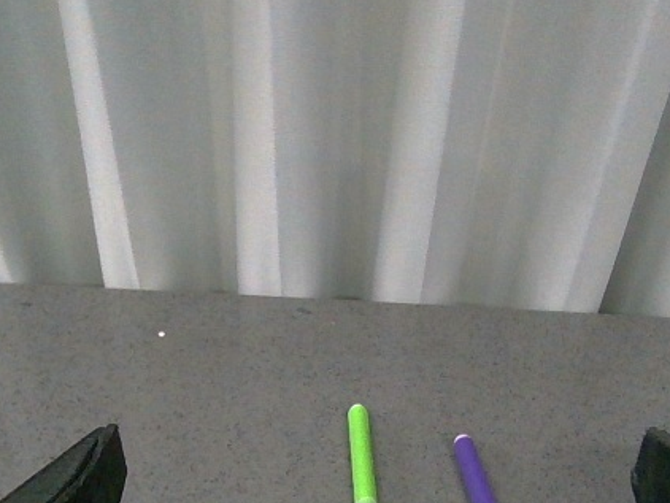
Suppose a toss meant for the green pen near <364, 478> hit the purple pen near <477, 481> instead. Did it go wide to the right or left of the target, as seen by the camera?
Answer: Right.
Suppose the frame were flipped horizontally; would the purple pen near <477, 481> then be rightward of the green pen near <364, 478>?
Answer: No.
